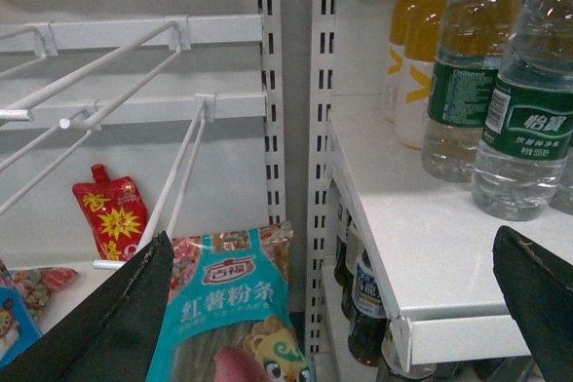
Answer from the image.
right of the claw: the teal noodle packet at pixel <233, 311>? nope
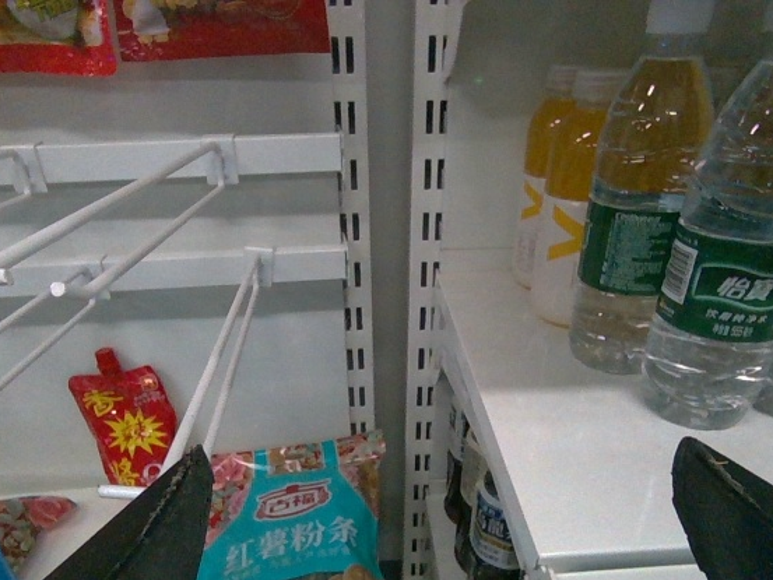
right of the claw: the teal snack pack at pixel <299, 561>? nope
